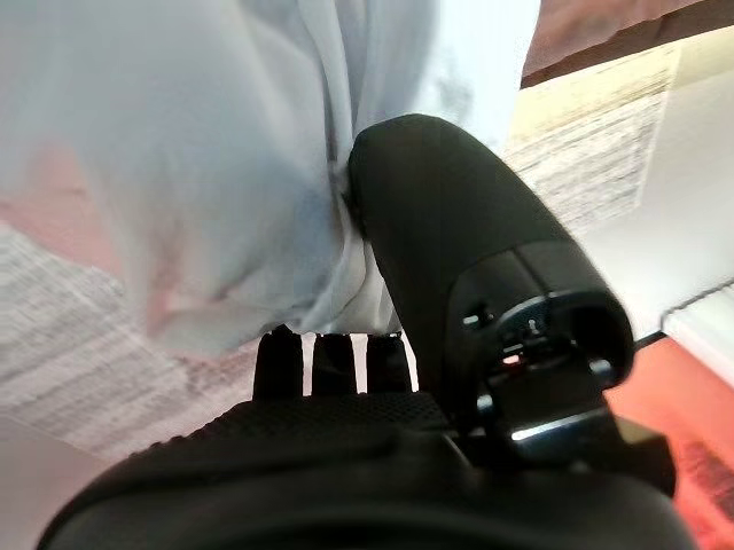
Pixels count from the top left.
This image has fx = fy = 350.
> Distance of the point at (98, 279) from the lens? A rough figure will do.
Relative to the camera, the point at (98, 279) sits at a depth of 76 cm.
